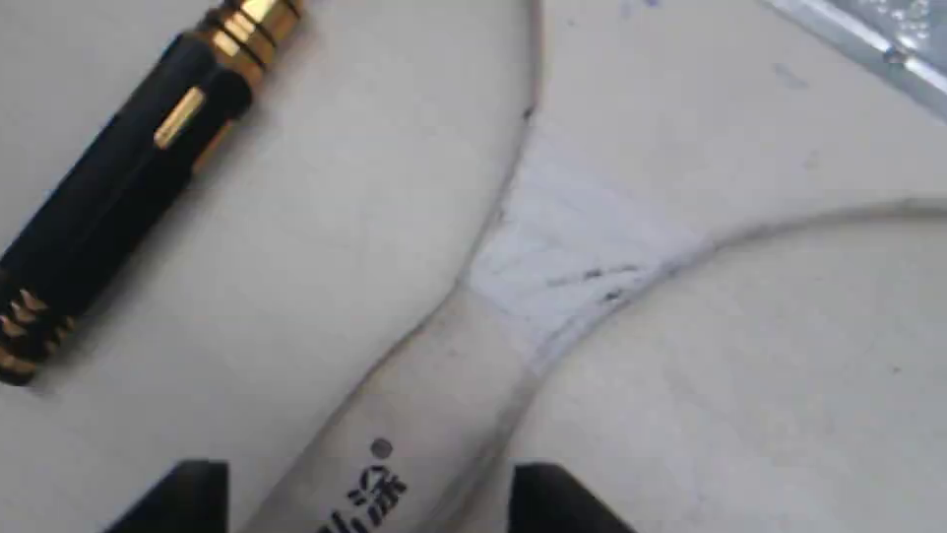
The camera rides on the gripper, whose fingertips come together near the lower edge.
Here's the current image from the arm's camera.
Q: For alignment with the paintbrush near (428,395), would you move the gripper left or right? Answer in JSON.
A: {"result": "right"}
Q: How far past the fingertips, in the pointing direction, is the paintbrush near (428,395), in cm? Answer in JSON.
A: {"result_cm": 3.4}
